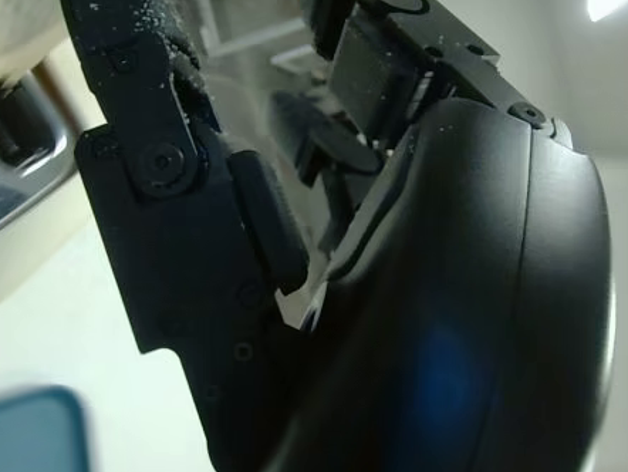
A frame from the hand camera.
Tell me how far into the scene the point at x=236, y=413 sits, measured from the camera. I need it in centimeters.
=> 7.5
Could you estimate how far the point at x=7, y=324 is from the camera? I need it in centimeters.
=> 28.2
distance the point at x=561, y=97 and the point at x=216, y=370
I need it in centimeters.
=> 523.3
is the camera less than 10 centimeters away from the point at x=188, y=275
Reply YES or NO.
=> YES.
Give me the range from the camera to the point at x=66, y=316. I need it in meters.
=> 0.330
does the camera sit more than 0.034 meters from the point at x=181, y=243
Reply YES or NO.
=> YES.
